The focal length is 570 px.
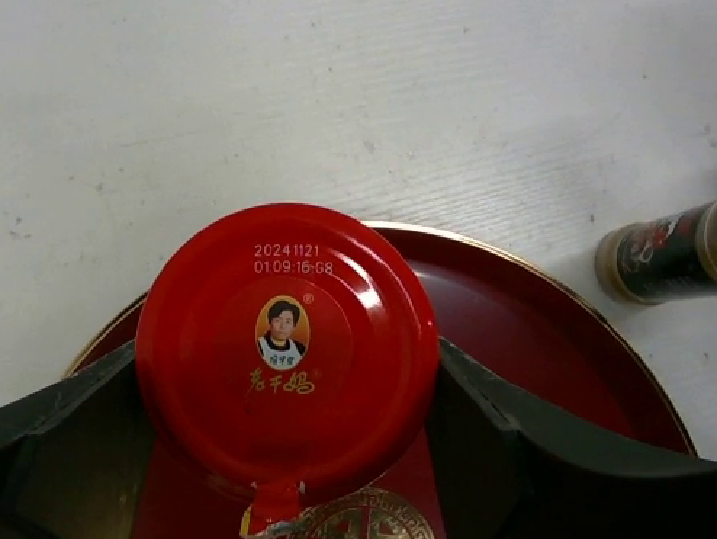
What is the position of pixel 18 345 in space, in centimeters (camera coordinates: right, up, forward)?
(-15.3, -3.4, 24.0)

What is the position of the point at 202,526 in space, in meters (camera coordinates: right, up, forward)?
(-0.069, -0.113, 0.240)

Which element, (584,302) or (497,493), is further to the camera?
(584,302)

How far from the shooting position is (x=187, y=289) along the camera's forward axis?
118 millimetres

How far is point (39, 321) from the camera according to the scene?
24.3cm

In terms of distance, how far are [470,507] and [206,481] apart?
2.09 inches

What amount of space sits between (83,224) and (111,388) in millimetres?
170

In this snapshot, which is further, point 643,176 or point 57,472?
point 643,176

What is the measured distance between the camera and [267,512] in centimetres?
10.5

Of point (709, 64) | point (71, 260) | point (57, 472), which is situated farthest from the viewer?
point (709, 64)

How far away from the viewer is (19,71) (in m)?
0.255

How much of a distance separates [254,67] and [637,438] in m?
0.248

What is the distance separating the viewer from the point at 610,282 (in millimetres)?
275

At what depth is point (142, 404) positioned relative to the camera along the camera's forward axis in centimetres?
12.6

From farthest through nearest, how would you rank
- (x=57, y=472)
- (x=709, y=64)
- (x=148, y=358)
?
(x=709, y=64) > (x=148, y=358) > (x=57, y=472)

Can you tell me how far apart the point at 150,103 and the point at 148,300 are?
0.174m

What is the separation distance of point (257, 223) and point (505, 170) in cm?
18.8

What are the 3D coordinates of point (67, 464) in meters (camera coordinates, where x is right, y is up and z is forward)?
(-0.047, -0.032, 0.087)

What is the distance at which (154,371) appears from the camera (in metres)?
0.115

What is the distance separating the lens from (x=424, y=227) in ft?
0.896

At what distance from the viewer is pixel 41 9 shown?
260mm

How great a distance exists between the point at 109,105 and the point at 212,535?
0.203m
